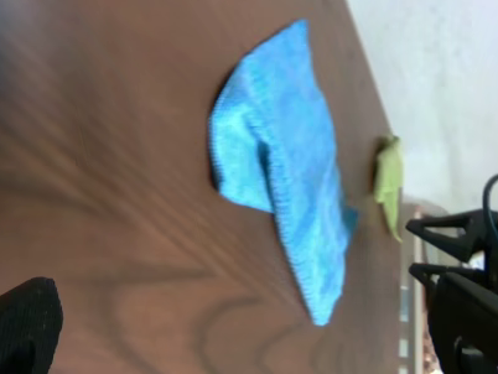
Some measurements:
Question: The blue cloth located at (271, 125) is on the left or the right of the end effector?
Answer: For the blue cloth located at (271, 125), it's right.

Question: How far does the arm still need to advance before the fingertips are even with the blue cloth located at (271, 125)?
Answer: 28.4 centimeters in the pointing direction.

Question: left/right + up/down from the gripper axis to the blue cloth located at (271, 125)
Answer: Move 3.3 centimeters right and 7.4 centimeters down.

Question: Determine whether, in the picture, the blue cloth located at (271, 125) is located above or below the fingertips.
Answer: In the picture, the blue cloth located at (271, 125) is above the fingertips.

